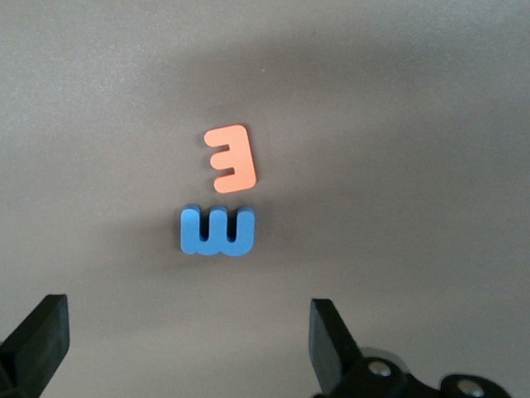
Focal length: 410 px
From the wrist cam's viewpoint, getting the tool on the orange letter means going up.
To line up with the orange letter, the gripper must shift right.
